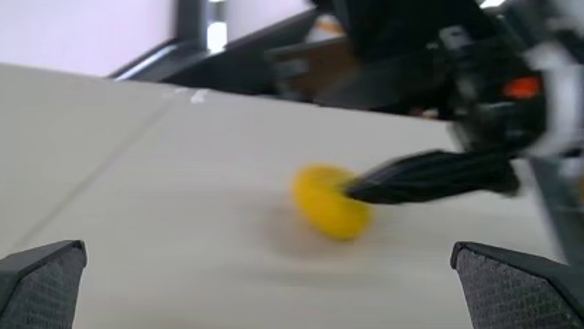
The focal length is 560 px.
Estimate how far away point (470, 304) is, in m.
0.10
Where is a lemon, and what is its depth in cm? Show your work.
Location: (327, 199)
Opposite edges: (313, 165), (346, 241)
Apparent size = √((346 - 313)² + (241 - 165)²) = 83 px
Physical size ≈ 6.4 cm
Depth = focal length × physical size / apparent size = 560 × 6.4 / 83 = 43.2 cm
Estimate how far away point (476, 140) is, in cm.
27.8
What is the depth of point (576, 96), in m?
0.25
